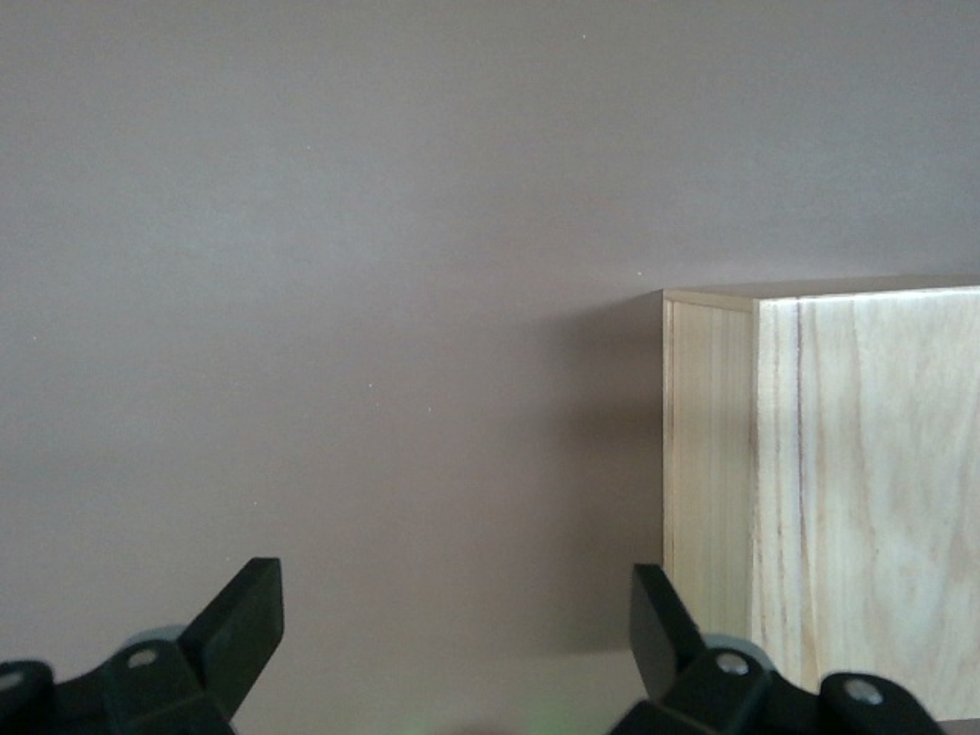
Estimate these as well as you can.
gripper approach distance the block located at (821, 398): 10 in.
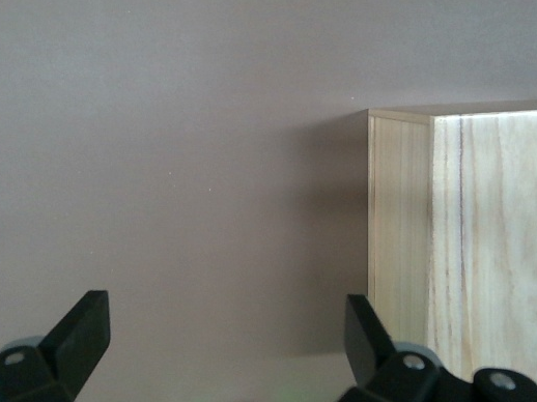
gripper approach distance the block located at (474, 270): 10 in.
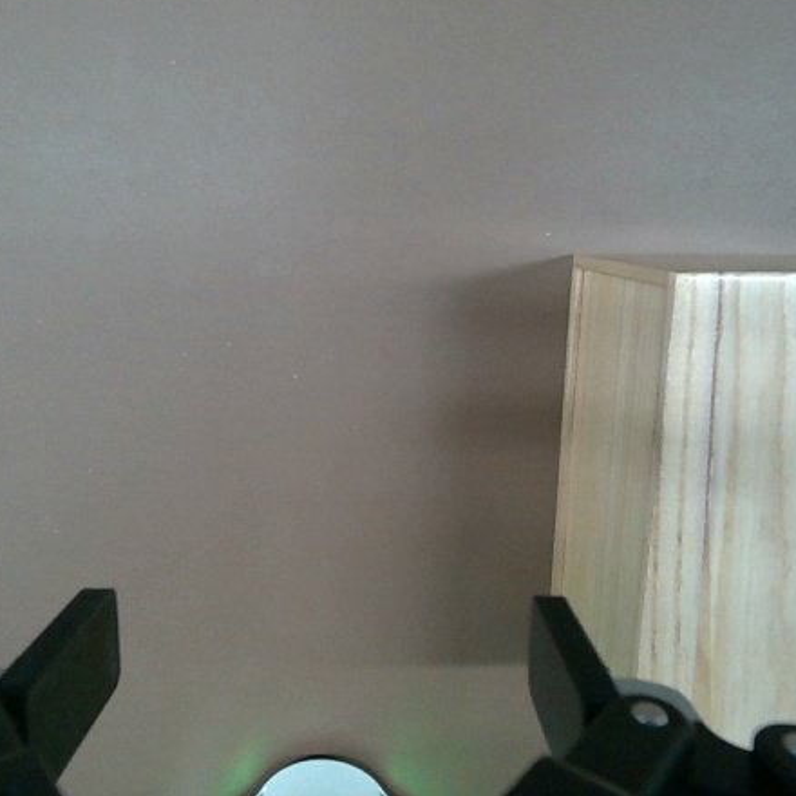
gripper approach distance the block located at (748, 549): 11 in.
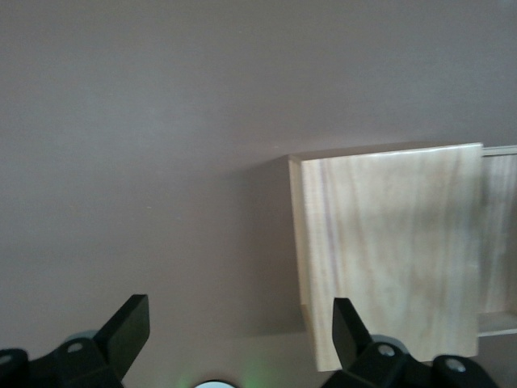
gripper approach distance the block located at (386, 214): 12 in.
